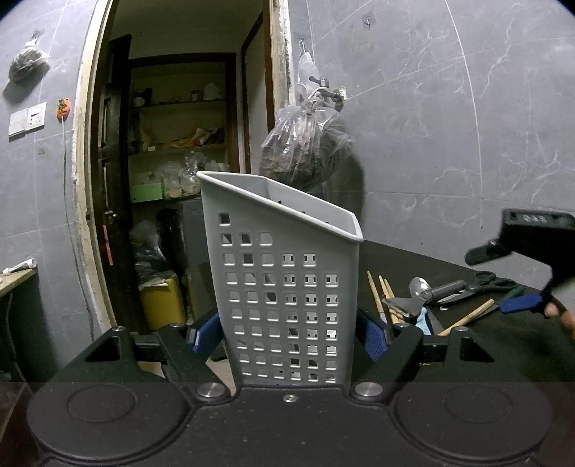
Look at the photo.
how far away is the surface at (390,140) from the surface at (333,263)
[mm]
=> roughly 651 millimetres
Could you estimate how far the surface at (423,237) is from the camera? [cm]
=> roughly 59.3 centimetres
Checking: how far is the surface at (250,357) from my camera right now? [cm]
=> roughly 12.3 centimetres
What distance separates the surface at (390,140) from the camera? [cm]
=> roughly 63.6 centimetres
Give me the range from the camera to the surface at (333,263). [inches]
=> roughly 4.3 inches
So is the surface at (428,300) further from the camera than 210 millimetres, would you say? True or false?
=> true
